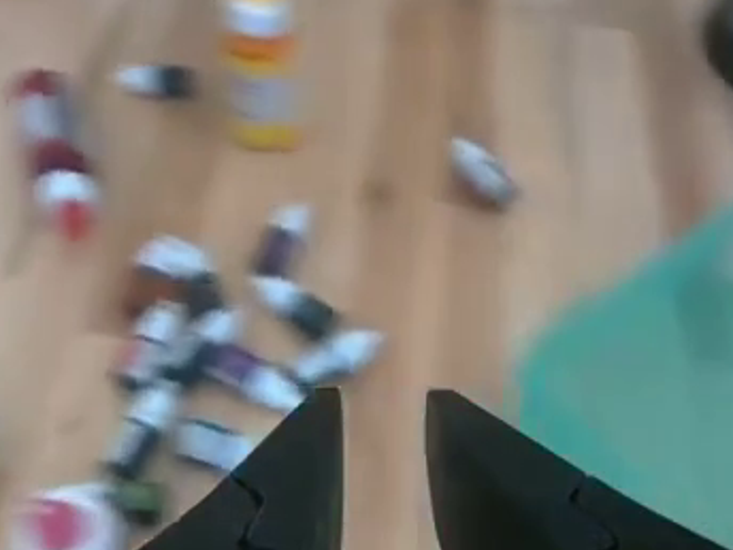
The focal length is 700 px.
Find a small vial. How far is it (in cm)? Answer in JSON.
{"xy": [295, 303], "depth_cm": 34.7}
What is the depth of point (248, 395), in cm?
33.1
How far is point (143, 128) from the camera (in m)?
0.429
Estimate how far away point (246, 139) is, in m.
0.414
